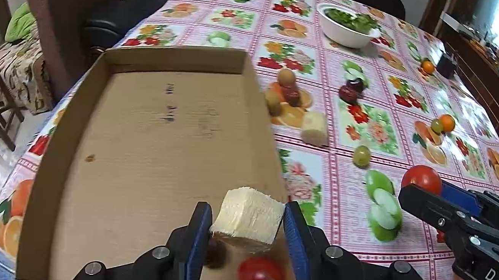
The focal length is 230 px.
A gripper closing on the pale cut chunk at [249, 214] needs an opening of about 3 cm.
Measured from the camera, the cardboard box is 23 cm away.
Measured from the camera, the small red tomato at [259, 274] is 13 cm away.
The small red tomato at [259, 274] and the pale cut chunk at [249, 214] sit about 6 cm from each other.
